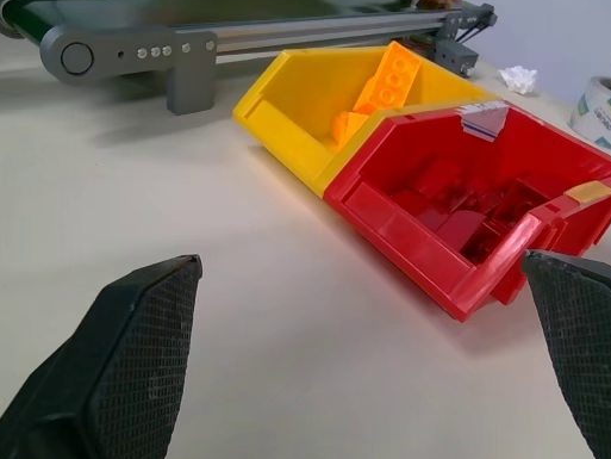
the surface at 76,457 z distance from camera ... 0.06 m
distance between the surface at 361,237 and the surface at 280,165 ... 0.09 m
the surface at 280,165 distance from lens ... 0.36 m
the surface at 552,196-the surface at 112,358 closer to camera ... the surface at 112,358
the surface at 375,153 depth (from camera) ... 0.28 m
